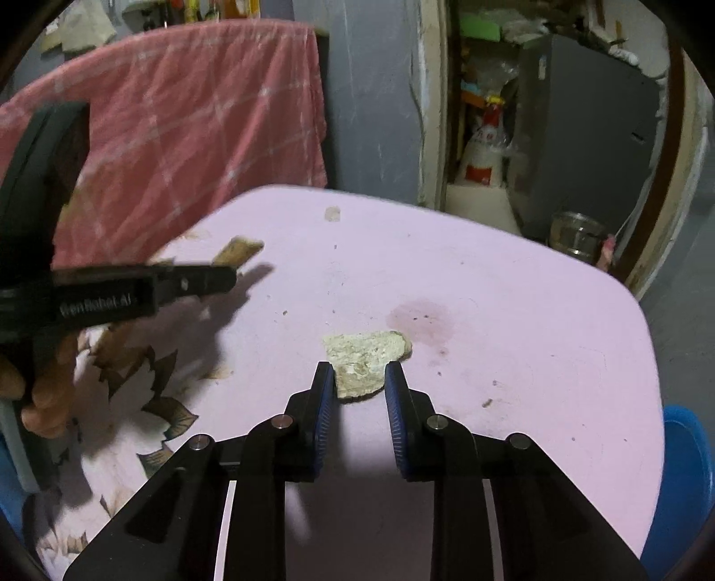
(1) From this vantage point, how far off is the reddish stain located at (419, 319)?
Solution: Somewhere near 15.5cm.
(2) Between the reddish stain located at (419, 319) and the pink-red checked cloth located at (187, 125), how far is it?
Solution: About 33.7cm.
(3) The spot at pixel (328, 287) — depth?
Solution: Maybe 17.8cm.
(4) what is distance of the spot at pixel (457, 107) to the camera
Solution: 104.0cm or so.
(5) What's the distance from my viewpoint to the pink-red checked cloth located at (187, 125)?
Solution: 23.8cm, roughly.
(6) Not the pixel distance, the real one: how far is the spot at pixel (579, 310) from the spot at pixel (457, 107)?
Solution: It comes to 134.6cm.
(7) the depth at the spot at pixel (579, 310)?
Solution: Close to 14.5cm.
